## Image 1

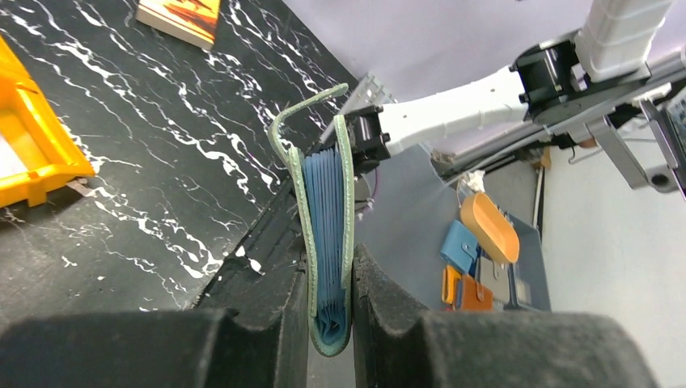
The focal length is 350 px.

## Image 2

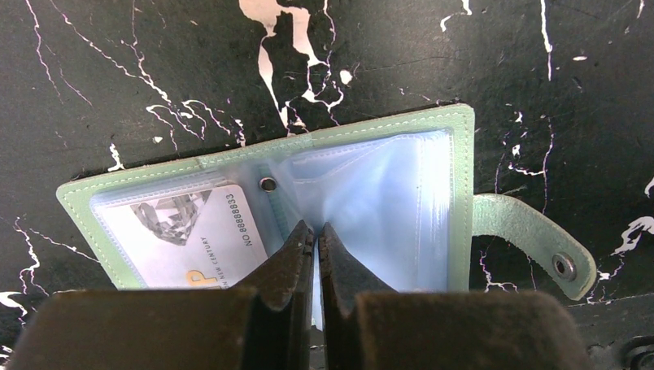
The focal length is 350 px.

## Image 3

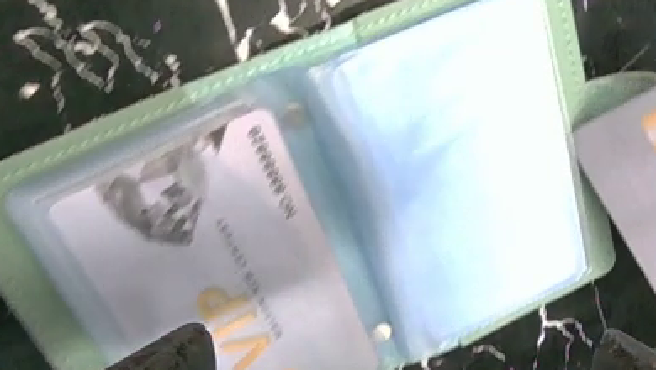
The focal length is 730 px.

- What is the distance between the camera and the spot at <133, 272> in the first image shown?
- Its depth is about 397 mm.
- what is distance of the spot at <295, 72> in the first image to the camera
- I'd say 661 mm.
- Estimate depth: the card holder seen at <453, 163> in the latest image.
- Somewhere near 193 mm.
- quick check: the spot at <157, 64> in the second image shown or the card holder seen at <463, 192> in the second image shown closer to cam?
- I'd say the spot at <157, 64> in the second image shown.
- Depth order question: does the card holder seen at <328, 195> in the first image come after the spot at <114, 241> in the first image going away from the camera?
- no
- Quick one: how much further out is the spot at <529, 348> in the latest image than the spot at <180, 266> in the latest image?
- Roughly 58 mm farther from the camera.
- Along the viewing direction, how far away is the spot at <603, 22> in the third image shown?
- Depth: 200 mm.
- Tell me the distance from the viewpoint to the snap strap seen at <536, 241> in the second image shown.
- 137 mm or so.
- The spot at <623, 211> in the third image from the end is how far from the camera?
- Close to 2568 mm.
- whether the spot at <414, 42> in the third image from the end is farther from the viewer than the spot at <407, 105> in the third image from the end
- yes
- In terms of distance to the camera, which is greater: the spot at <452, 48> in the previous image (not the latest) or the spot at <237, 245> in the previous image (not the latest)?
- The spot at <237, 245> in the previous image (not the latest) is further.
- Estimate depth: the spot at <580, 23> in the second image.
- It's 114 mm away.
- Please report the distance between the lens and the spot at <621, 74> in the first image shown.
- Somewhere near 408 mm.
